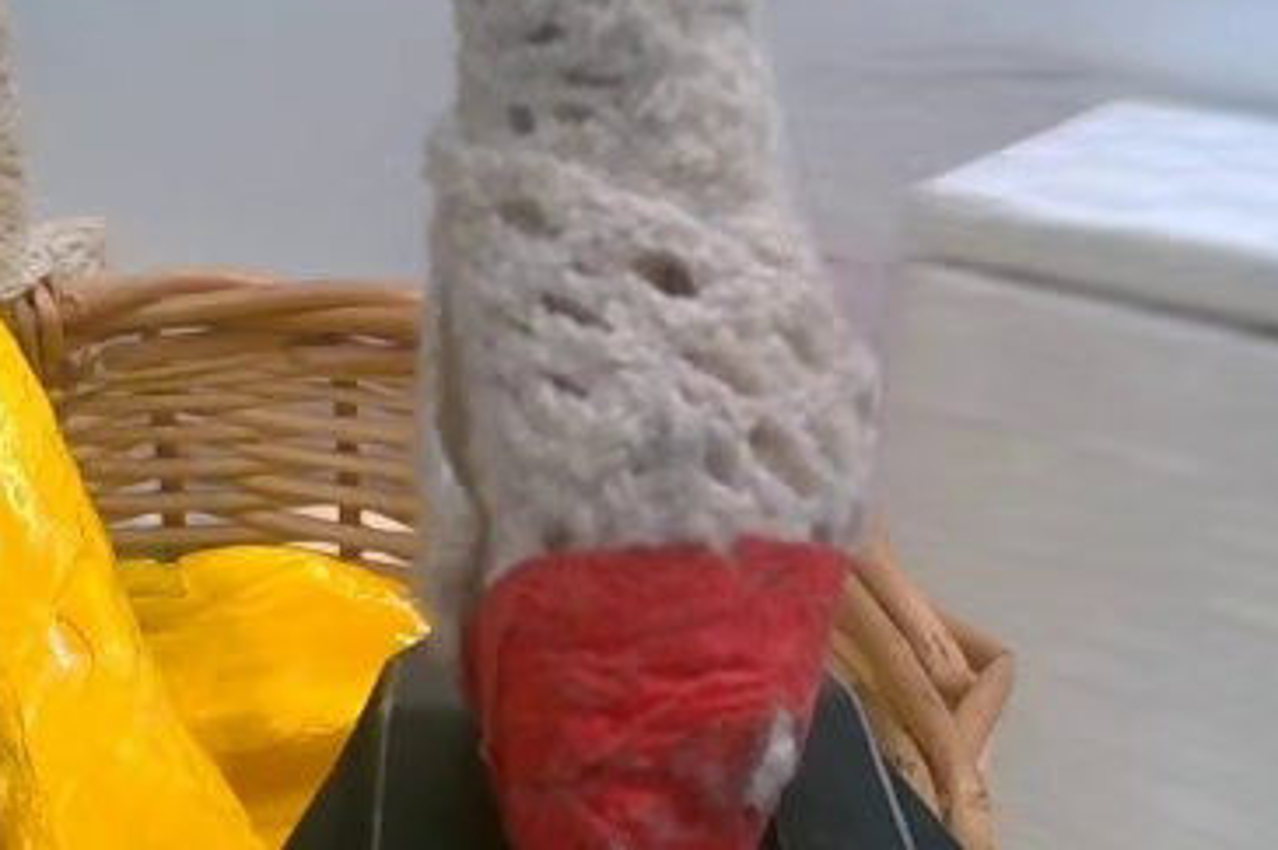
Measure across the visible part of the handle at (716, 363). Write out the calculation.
Actual size ≈ 2.0 cm
Opposite edges: (427, 366), (875, 362)
Size in pixels = sqrt((875 - 427)^2 + (366 - 362)^2) = 448 px
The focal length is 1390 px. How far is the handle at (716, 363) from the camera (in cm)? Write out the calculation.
Depth = focal length * actual size / size in pixels = 1390 * 2.0 / 448 = 6.2 cm
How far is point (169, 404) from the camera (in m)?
0.262
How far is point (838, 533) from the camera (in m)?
0.060
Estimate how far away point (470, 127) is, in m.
0.060
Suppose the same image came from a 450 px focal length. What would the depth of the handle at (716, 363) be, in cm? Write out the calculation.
Depth = focal length * actual size / size in pixels = 450 * 2.0 / 448 = 2.0 cm
